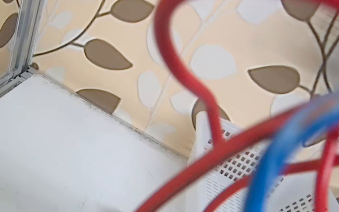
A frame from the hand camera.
Q1. Is the gap between the camera and pixel (330, 63) smaller than 10 inches? Yes or no?
A1. no

Q2. Is the gap between the camera and pixel (326, 43) smaller than 40 inches? Yes or no?
A2. yes

Q3. Is the gap between the camera and pixel (226, 101) smaller than 18 inches? Yes or no?
A3. no

Q4. Is the gap between the camera and pixel (287, 151) smaller than 2 inches? Yes or no?
A4. no

